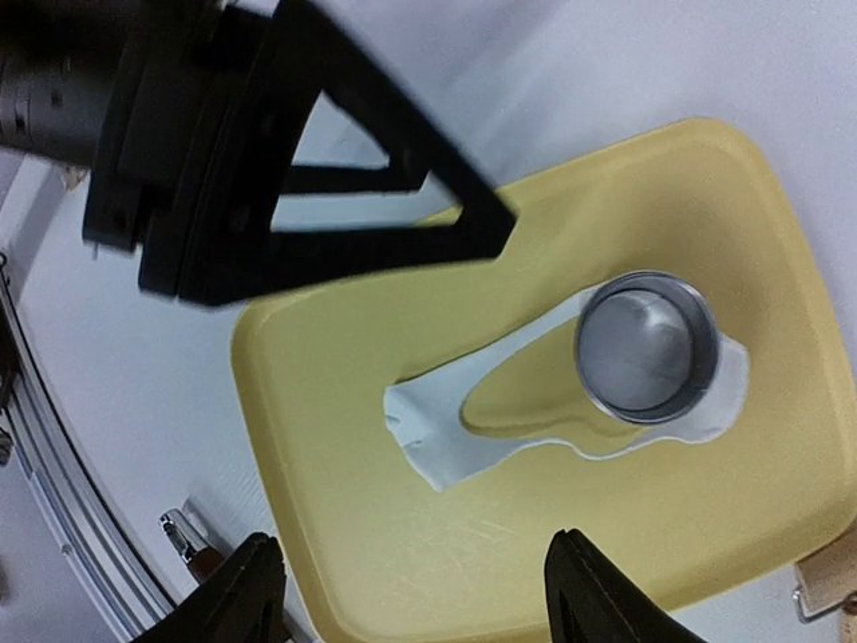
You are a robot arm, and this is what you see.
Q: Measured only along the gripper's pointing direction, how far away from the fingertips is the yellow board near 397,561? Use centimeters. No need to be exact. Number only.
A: 8
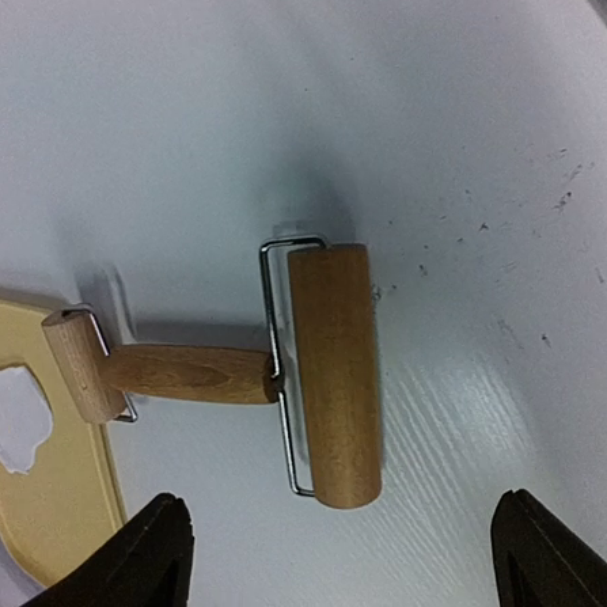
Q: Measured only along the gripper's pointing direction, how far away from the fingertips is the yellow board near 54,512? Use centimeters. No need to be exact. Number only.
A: 13
